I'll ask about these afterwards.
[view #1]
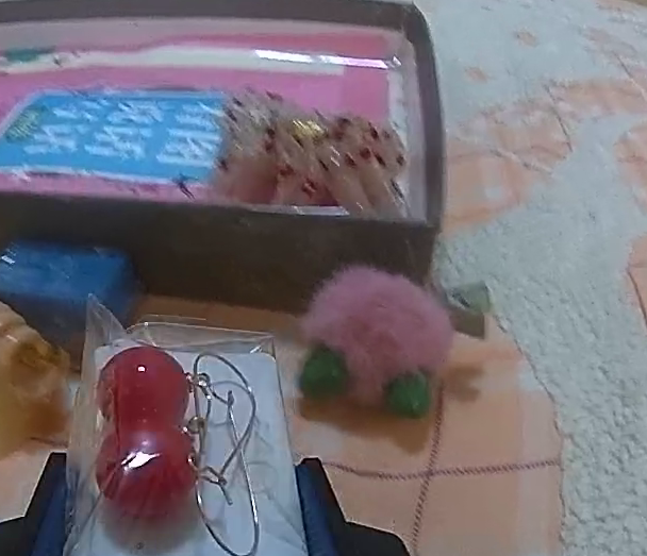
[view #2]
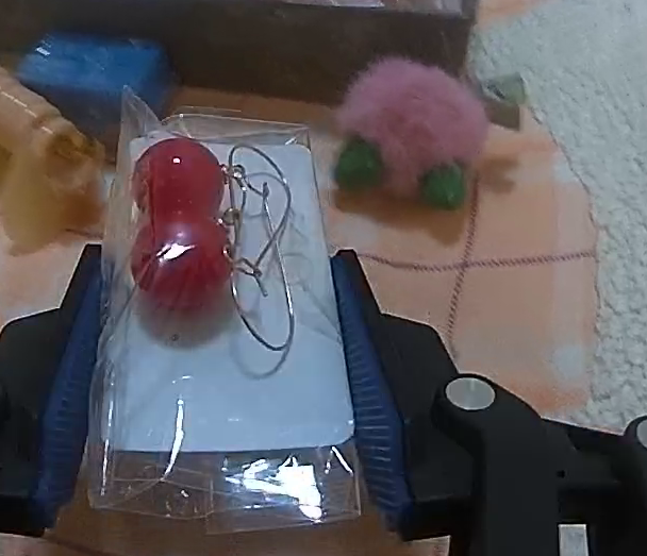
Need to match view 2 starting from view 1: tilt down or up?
down
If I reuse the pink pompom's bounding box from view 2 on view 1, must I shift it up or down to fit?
down
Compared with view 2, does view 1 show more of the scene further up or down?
up
